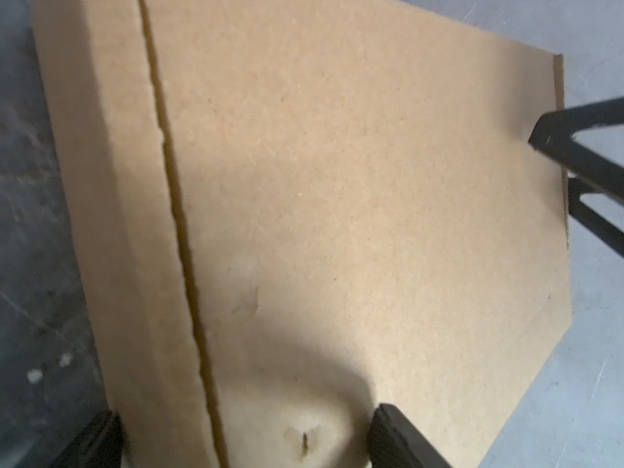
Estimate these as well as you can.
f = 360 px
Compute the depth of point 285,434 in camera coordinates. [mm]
75 millimeters
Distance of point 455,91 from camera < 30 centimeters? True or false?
True
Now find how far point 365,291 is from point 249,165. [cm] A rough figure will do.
5 centimeters
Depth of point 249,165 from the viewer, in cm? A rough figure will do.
7 centimeters
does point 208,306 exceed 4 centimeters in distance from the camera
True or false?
True
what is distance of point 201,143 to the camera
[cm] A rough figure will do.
6 centimeters
